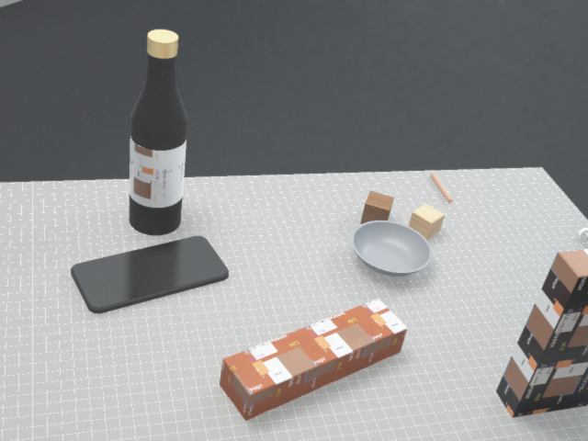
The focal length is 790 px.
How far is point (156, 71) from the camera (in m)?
0.790
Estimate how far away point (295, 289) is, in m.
0.857
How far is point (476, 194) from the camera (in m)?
1.062
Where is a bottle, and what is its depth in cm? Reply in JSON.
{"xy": [158, 142], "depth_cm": 82.3}
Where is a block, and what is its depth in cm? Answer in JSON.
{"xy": [377, 208], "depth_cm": 95.2}
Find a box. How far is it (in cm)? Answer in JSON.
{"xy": [310, 357], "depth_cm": 73.0}
